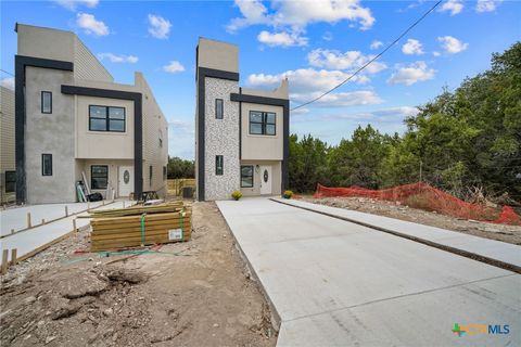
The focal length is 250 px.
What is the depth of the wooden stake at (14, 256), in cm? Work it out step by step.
Opposite edges: (14, 248), (13, 265)
Actual size ~ 30.8 cm
Apparent size = sqrt((14 - 13)**2 + (265 - 248)**2) = 17 px
Depth = focal length * actual size / apparent size = 250 * 30.8 / 17 = 452.9 cm
